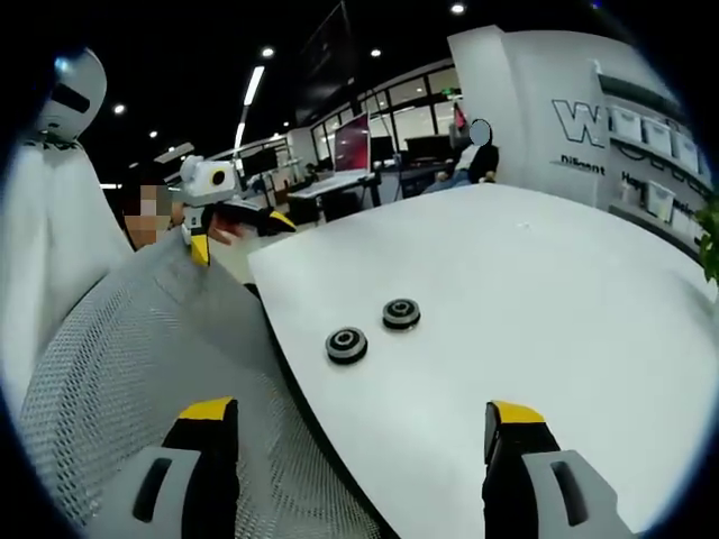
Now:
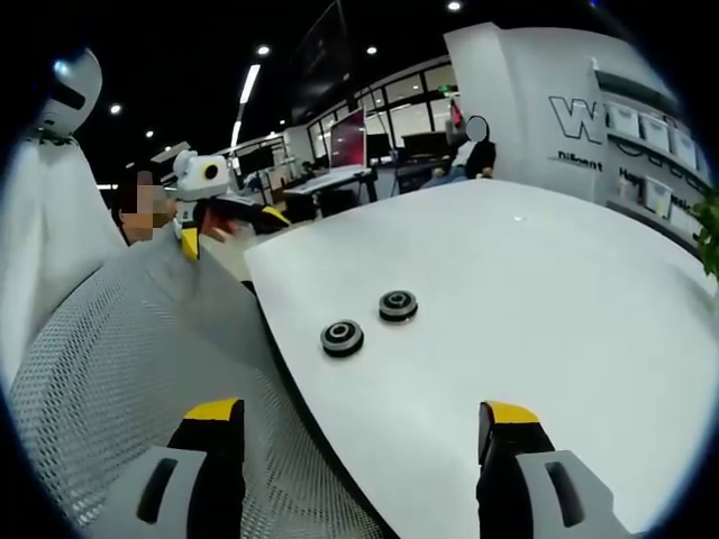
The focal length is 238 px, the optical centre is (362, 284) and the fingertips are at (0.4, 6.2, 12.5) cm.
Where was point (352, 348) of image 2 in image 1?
[356, 356]
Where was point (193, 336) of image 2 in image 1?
[199, 340]
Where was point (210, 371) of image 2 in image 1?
[218, 377]
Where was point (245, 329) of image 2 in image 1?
[250, 333]
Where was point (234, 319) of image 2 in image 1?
[238, 323]
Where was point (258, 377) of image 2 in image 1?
[264, 382]
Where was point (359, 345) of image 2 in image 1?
[363, 352]
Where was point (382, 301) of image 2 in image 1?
[386, 309]
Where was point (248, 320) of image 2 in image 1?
[253, 324]
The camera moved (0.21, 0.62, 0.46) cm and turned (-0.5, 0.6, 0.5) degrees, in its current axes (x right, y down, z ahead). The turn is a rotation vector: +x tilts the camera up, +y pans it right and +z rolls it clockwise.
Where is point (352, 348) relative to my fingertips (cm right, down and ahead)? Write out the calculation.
Same point in image 1: (356, 356)
Lens distortion: small
Corrected for the turn = (356, 356) rotated by (0.5, -0.6, -0.5) degrees = (354, 354)
Parallax in y = 354 - 348 = 6 px, too small to triangulate
Depth by eye ≈ 21.9 cm
Right of the camera = (x - centre x) × depth / focal length = (352 - 362) × 21.9 / 238 = -0.9 cm
Down from the camera = (y - centre y) × depth / focal length = (348 - 284) × 21.9 / 238 = 5.9 cm
Offset = (right, down, depth) - fingertips = (-0.9, 5.9, 21.9) - (0.4, 6.2, 12.5) = (-1.3, -0.3, 9.4) cm
Between the fingers? no
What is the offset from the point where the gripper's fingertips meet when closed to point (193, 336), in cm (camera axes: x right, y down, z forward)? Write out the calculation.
Same point in image 1: (199, 340)
Lens distortion: too large to triangulate
Depth by eye ≈ 17.2 cm
Right of the camera ≈ -15.2 cm
Down from the camera ≈ 4.6 cm
Offset = (right, down, depth) - fingertips = (-15.2, 4.6, 17.2) - (0.4, 6.2, 12.5) = (-15.6, -1.6, 4.7) cm
Between the fingers? no
